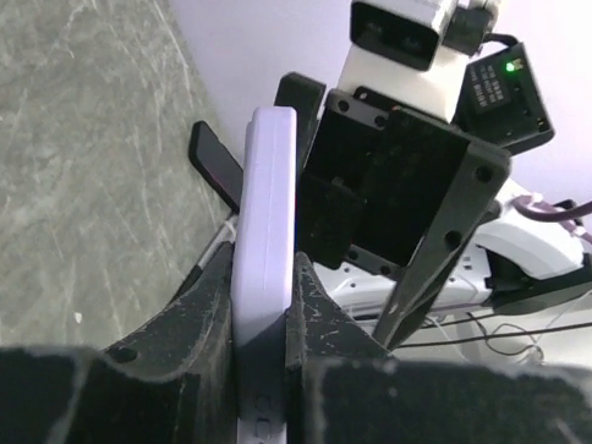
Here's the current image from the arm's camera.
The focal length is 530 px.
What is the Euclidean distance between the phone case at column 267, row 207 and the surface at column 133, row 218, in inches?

18.8

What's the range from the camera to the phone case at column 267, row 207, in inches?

4.8

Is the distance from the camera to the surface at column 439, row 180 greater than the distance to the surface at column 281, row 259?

Yep

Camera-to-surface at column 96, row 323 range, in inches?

19.1

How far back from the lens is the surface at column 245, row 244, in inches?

4.5

